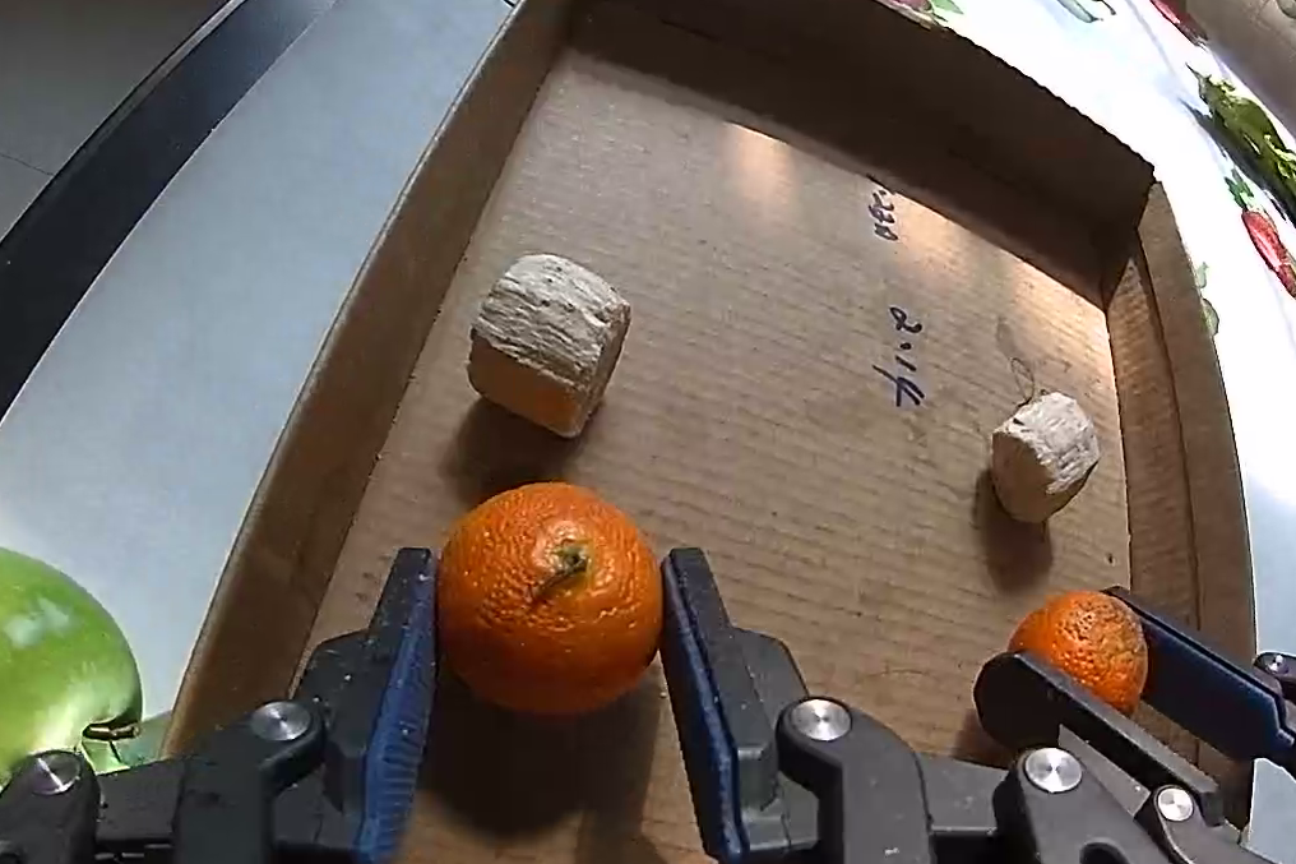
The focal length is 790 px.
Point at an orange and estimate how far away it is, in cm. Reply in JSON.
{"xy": [545, 578], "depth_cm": 10.2}
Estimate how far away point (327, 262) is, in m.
0.148
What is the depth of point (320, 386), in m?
0.108
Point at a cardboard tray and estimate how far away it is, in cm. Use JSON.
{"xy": [794, 170], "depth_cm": 19.9}
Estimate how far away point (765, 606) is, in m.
0.141
